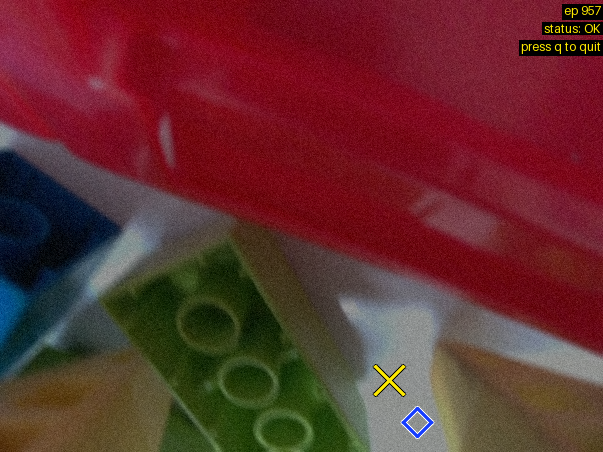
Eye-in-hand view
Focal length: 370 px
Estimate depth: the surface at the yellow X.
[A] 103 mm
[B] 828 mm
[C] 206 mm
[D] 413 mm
[A]
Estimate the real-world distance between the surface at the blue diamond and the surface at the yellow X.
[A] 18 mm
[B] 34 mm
[A]
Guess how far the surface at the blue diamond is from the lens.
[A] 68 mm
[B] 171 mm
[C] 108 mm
[C]
